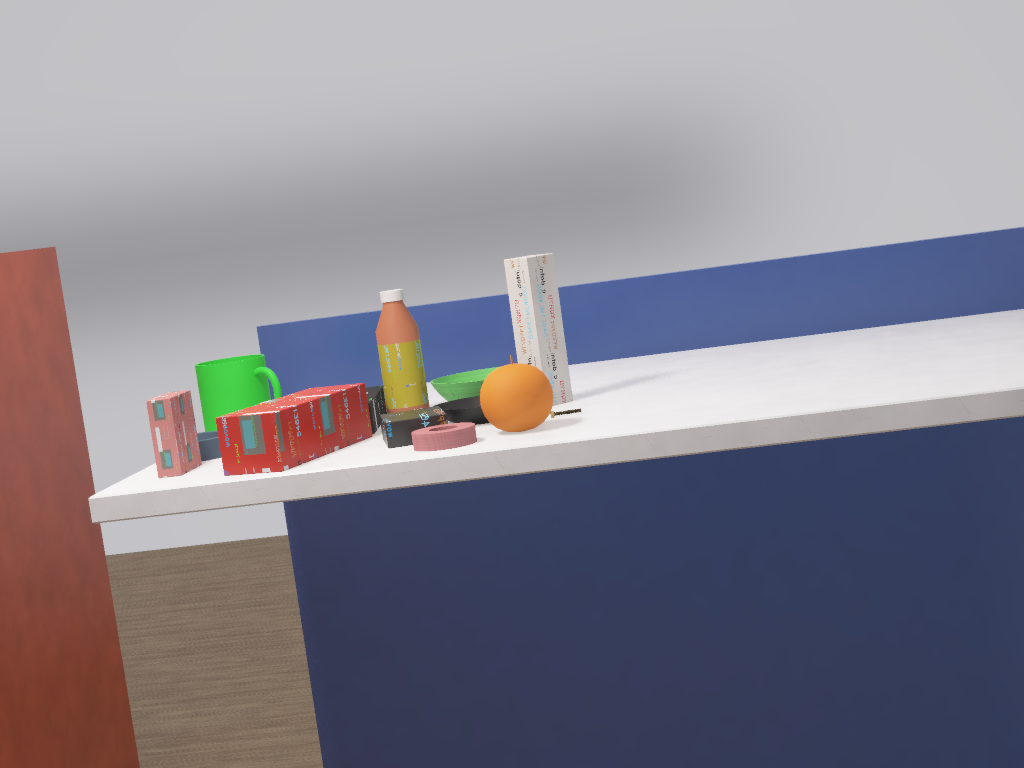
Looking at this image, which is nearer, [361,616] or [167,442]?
[167,442]

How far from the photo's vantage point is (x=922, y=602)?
2.66m

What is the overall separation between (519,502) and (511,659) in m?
0.24

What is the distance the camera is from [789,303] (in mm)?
2636

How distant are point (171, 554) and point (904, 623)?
445.4 cm

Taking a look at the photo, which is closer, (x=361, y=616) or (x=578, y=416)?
(x=578, y=416)

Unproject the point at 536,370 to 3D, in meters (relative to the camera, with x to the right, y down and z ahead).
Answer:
(0.027, -0.015, 1.995)

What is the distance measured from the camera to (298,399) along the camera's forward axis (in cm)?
204.8

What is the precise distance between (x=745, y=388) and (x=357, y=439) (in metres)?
0.46

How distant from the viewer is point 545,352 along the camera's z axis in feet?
7.21

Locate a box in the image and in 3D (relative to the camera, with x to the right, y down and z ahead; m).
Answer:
[409,423], at (-0.114, 0.044, 2.019)

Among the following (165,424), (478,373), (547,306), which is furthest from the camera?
(478,373)

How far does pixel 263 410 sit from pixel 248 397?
0.33 meters

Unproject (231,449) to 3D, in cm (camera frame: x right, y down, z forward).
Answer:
(-30.6, 7.1, 197.0)

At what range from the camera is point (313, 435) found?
79.38 inches

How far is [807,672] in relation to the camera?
106.23 inches

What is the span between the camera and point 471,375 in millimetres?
2358

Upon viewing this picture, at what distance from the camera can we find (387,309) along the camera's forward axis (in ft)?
7.47
